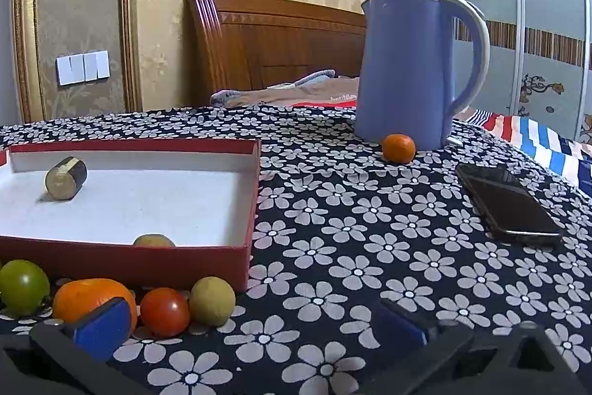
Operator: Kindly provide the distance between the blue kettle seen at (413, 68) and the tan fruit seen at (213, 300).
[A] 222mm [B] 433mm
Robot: B
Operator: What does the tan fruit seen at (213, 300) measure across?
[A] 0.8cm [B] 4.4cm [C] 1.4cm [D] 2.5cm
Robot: D
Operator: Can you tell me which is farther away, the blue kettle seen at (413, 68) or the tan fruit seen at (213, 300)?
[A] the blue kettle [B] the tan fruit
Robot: A
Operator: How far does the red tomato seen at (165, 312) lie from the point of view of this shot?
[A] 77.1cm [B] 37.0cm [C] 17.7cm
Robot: C
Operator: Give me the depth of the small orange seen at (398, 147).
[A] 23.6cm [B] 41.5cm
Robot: B
